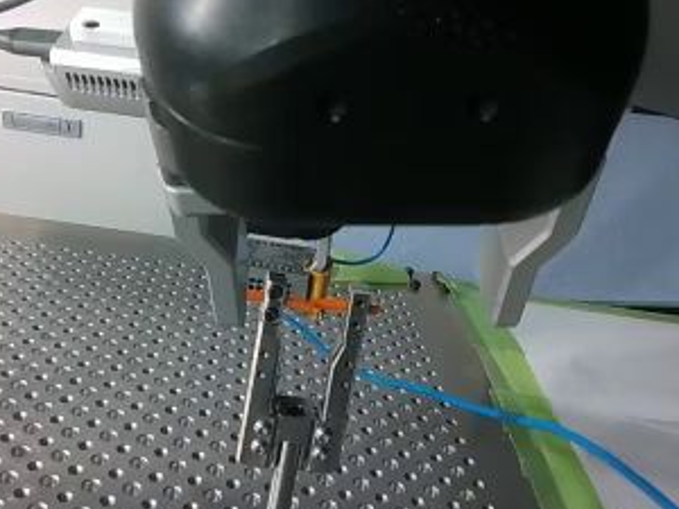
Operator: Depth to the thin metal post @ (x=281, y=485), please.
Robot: 8.7 inches
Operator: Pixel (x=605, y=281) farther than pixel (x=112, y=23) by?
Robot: 20.4 inches
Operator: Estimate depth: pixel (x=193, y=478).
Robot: 14.0 inches
